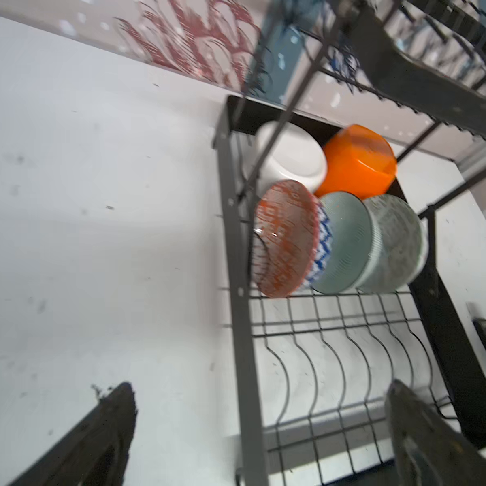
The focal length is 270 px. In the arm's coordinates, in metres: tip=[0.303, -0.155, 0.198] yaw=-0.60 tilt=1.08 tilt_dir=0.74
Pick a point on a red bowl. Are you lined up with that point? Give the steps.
Red bowl: pixel (286, 213)
Spot straight below the gripper: (171, 412)
Offset right in the image ≈ 0.093 m
Offset up in the image ≈ 0.188 m
Image right, in the arm's axes = (cos(yaw), sin(yaw)) = (cos(-0.60), sin(-0.60)) = (0.825, -0.565)
Image up, in the arm's axes = (-sin(yaw), cos(yaw)) = (0.565, 0.825)
Move = offset right × image right + offset up × image up = 0.093 × (0.825, -0.565) + 0.188 × (0.565, 0.825) = (0.183, 0.103) m
Target = tip + move = (0.303, -0.155) + (0.183, 0.103) = (0.486, -0.052) m
Distance to move = √(0.183² + 0.103²) = 0.210 m
Lined up (within 0.02 m)? 0.210 ≥ 0.02, so no
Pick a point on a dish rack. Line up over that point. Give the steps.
Dish rack: pixel (321, 350)
Spot straight below the gripper: (171, 412)
Offset right in the image ≈ 0.161 m
Offset up in the image ≈ 0.058 m
Image right, in the arm's axes = (cos(yaw), sin(yaw)) = (cos(-0.60), sin(-0.60)) = (0.825, -0.565)
Image up, in the arm's axes = (-sin(yaw), cos(yaw)) = (0.565, 0.825)
Move = offset right × image right + offset up × image up = 0.161 × (0.825, -0.565) + 0.058 × (0.565, 0.825) = (0.166, -0.043) m
Target = tip + move = (0.303, -0.155) + (0.166, -0.043) = (0.469, -0.198) m
Distance to move = √(0.166² + (-0.043)²) = 0.171 m
Already lined up (within 0.02 m)? 0.171 ≥ 0.02, so no
